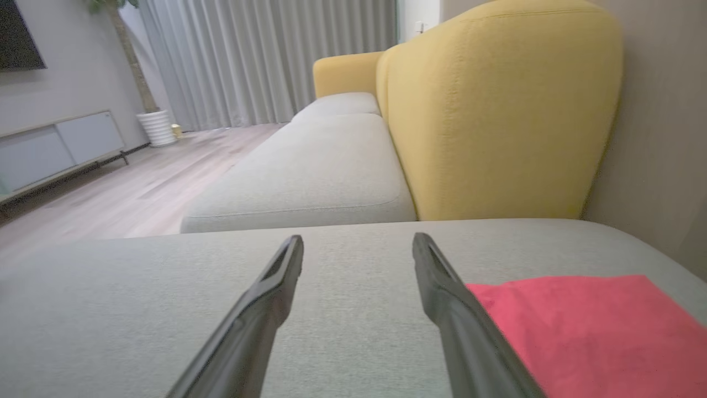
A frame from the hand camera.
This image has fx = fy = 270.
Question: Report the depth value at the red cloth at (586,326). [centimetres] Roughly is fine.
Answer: Roughly 20 centimetres

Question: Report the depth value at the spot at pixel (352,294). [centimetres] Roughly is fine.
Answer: Roughly 29 centimetres

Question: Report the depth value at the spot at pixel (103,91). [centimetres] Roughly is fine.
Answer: Roughly 263 centimetres

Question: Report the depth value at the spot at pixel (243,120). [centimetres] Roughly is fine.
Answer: Roughly 372 centimetres

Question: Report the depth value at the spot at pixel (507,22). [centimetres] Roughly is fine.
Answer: Roughly 39 centimetres

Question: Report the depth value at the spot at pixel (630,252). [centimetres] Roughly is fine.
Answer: Roughly 34 centimetres

